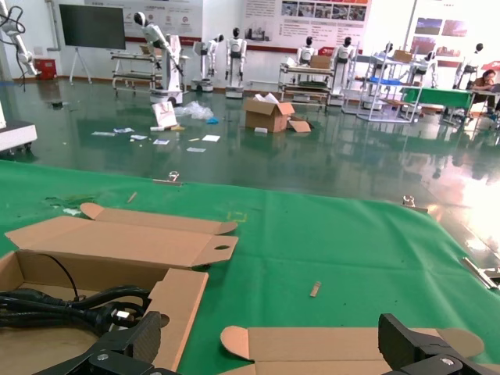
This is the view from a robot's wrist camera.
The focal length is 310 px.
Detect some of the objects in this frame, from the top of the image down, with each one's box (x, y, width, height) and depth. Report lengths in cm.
white humanoid robot: [0, 0, 38, 152], 266.1 cm
television screen: [59, 5, 67, 45], 564.3 cm
white humanoid robot: [134, 12, 49, 93], 516.7 cm
white humanoid robot: [226, 27, 21, 71], 557.9 cm
white humanoid robot: [191, 34, 33, 58], 566.0 cm
white humanoid robot: [292, 36, 26, 48], 542.8 cm
white humanoid robot: [330, 37, 25, 63], 535.5 cm
white humanoid robot: [453, 43, 31, 46], 477.4 cm
flat cardboard box: [393, 50, 19, 13], 476.4 cm
white humanoid robot: [410, 52, 28, 36], 482.3 cm
flat cardboard box: [310, 55, 21, 15], 539.8 cm
red box: [34, 59, 23, 21], 575.4 cm
flat cardboard box: [244, 98, 51, 35], 405.2 cm
clear plastic bag: [174, 102, 40, 18], 471.4 cm
flat cardboard box: [80, 203, 158, 32], 59.1 cm
flat cardboard box: [5, 216, 233, 53], 46.3 cm
flat cardboard box: [0, 251, 208, 124], 34.2 cm
flat cardboard box: [221, 327, 263, 48], 34.6 cm

